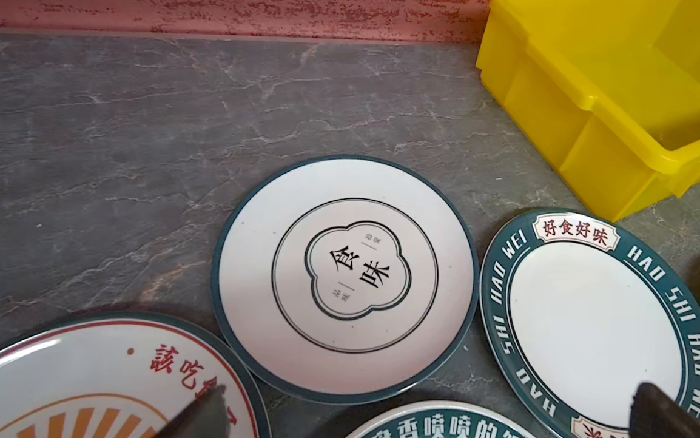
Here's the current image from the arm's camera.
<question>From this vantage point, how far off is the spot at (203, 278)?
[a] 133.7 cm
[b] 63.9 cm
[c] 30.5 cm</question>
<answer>c</answer>
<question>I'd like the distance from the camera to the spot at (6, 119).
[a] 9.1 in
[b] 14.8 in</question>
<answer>b</answer>
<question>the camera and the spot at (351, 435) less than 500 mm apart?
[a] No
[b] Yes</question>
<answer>b</answer>
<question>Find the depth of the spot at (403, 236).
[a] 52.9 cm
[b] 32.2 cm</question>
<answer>b</answer>
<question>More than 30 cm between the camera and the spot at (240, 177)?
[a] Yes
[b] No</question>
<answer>a</answer>
